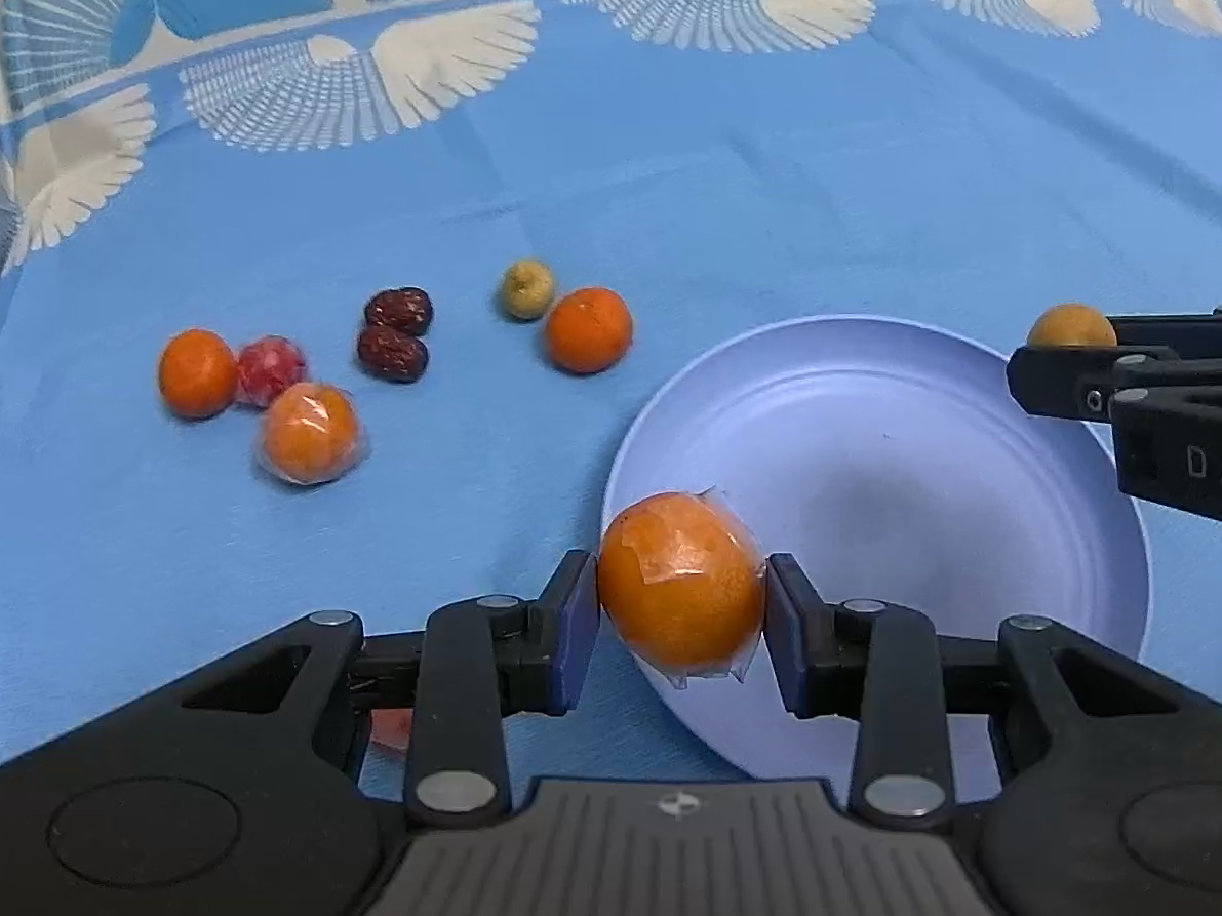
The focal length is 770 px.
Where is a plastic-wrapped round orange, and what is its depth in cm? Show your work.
Pixel: (681, 576)
Endpoints: (671, 492), (689, 673)
Span in pixels = sqrt((689 - 671)**2 + (673 - 492)**2) = 182 px
Physical span ~ 3.7 cm
Distance from the camera = focal length * physical span / span in pixels = 770 * 3.7 / 182 = 15.7 cm
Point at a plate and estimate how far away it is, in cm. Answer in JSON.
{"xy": [869, 446], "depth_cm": 29.3}
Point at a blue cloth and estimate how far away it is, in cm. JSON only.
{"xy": [949, 169], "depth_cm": 43.1}
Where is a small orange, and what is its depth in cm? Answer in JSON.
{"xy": [196, 363], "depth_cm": 27.7}
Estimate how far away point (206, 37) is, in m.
0.431
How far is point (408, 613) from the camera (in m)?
0.244
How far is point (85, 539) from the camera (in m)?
0.244
